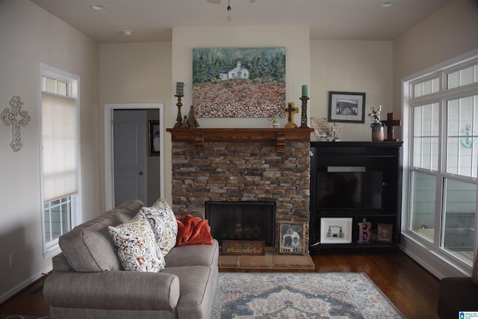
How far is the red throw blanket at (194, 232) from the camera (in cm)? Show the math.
Edges: (176, 238), (213, 238)
Actual span: about 34.2 cm
Apparent span = 213 - 176 = 37 px
Focal length: about 360 px
Depth = focal length * actual span / apparent span = 360 * 34.2 / 37 = 332.8 cm
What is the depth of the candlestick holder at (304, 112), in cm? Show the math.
Edges: (304, 96), (304, 128)
Actual span: about 38.0 cm
Apparent span = 128 - 96 = 32 px
Depth = focal length * actual span / apparent span = 360 * 38.0 / 32 = 427.5 cm
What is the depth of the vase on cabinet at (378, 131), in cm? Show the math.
Edges: (377, 122), (377, 141)
Actual span: about 24.4 cm
Apparent span = 141 - 122 = 19 px
Depth = focal length * actual span / apparent span = 360 * 24.4 / 19 = 462.3 cm
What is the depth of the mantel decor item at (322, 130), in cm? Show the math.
Edges: (321, 117), (321, 140)
Actual span: about 31.5 cm
Apparent span = 140 - 117 = 23 px
Depth = focal length * actual span / apparent span = 360 * 31.5 / 23 = 493.0 cm
